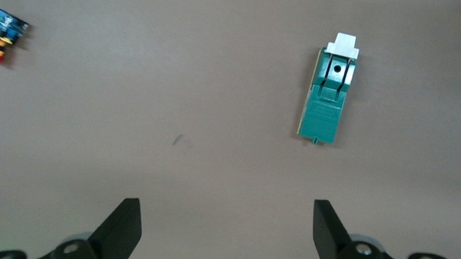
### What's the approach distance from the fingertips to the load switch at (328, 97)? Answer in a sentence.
The approach depth from the fingertips to the load switch at (328, 97) is about 21.1 centimeters.

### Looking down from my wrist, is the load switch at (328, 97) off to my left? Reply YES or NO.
NO

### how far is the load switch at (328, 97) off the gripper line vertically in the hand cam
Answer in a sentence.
In the eye-in-hand camera, the up/down gap between the gripper's aim and the load switch at (328, 97) is 5.3 centimeters up.

